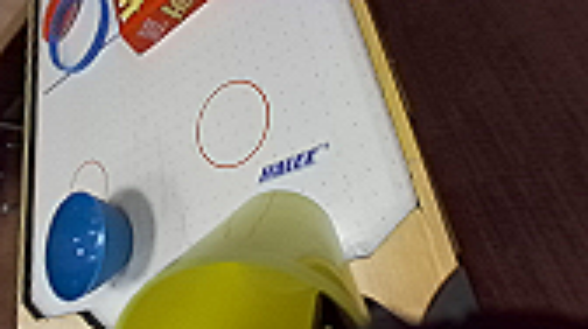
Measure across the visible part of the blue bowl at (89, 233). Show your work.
True span ≈ 14.9 cm
Endpoints: (89, 194), (89, 292)
Span in the image = 292 − 194 = 98 px
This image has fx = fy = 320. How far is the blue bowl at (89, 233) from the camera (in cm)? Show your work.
Depth = focal length × true span ÷ span in the image = 320 × 14.9 ÷ 98 = 48.7 cm
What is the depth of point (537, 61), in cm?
90.5
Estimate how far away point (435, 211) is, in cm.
27.1
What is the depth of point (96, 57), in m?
0.646
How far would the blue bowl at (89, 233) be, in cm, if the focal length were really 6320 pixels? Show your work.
Depth = focal length × true span ÷ span in the image = 6320 × 14.9 ÷ 98 = 960.9 cm
